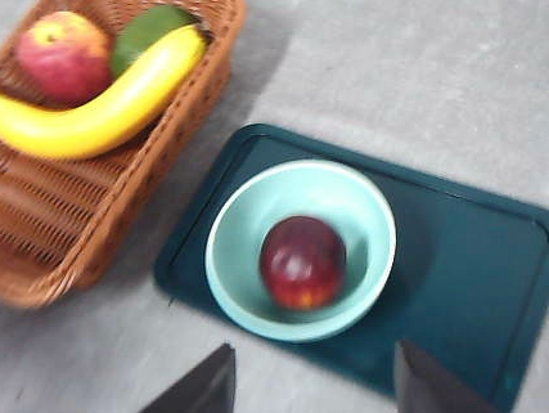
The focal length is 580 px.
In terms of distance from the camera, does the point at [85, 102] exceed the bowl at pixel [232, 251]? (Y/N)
Y
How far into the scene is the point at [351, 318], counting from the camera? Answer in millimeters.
about 331 mm
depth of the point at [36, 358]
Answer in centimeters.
about 43.5 cm
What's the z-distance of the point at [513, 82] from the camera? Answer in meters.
about 0.449 m
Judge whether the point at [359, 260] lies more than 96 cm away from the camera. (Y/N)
N
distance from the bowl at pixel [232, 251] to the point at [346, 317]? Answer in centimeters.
about 9.5 cm
